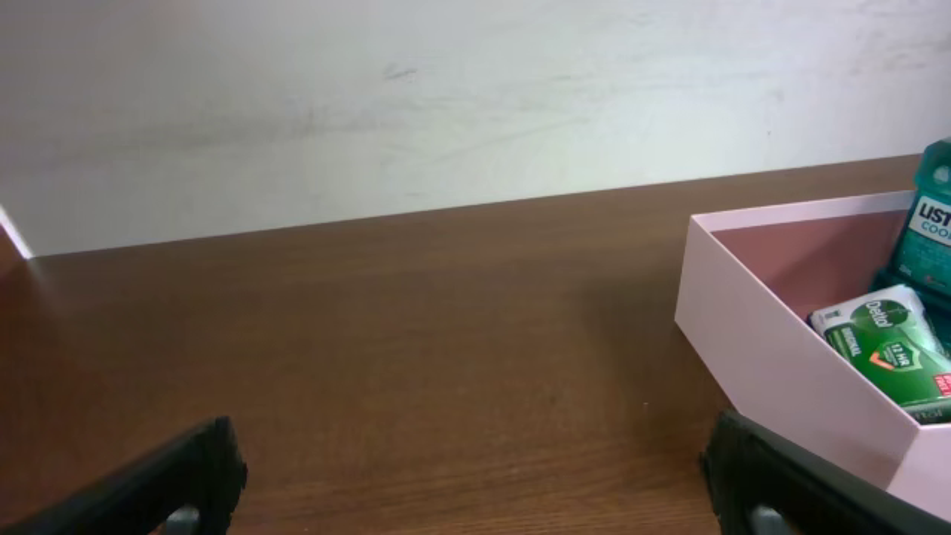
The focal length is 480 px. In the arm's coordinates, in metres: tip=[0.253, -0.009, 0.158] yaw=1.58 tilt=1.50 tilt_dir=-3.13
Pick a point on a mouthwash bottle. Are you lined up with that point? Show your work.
Mouthwash bottle: pixel (919, 265)
Going straight down, the gripper lands: below the picture
Error right in the picture ≈ 0.296 m
Error up in the picture ≈ 0.222 m
Picture right, in the arm's axes = (cos(yaw), sin(yaw)) = (cos(1.58), sin(1.58)) = (-0.009, 1.000)
Picture up, in the arm's axes = (-sin(yaw), cos(yaw)) = (-1.000, -0.009)
Move = error right · picture right + error up · picture up = 0.296 · (-0.009, 1.000) + 0.222 · (-1.000, -0.009) = (-0.225, 0.294) m
Target = tip + move = (0.253, -0.009) + (-0.225, 0.294) = (0.028, 0.285) m
Length of the move = √((-0.225)² + 0.294²) = 0.370 m
Lined up (within 0.02 m)? 0.370 ≥ 0.02, so no
